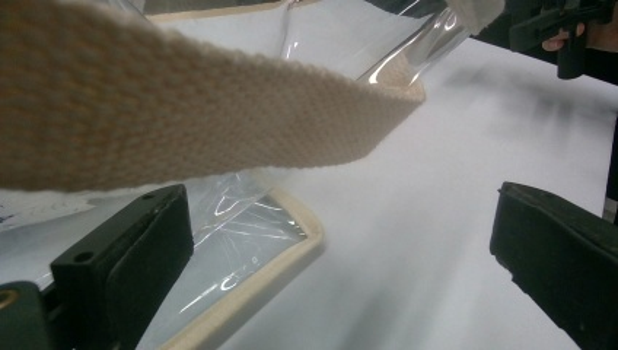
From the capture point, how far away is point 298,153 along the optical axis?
0.071 m

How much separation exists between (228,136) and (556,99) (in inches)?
18.75

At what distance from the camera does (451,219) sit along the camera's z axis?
214 mm

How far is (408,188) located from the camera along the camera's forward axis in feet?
0.759

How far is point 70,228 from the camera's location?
0.168 metres

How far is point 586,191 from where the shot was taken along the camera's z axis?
257 mm

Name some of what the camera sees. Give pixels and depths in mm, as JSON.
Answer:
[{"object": "strap", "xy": [182, 110], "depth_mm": 43}]

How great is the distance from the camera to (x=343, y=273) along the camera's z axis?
0.171 meters

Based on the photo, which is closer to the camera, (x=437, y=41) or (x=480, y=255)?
(x=437, y=41)

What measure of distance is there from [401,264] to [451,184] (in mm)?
94

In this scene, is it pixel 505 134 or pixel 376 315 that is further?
pixel 505 134

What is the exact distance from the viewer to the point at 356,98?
0.224 ft

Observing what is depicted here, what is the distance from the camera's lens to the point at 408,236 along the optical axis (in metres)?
0.197

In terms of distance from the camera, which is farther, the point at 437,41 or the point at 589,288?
the point at 437,41

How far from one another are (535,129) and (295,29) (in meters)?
0.341

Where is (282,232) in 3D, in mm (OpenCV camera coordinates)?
(-15, 33, 180)

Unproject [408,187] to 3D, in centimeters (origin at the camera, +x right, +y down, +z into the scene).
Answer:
(7.3, 0.9, 23.2)

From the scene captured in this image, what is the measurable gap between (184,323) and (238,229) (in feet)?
0.178
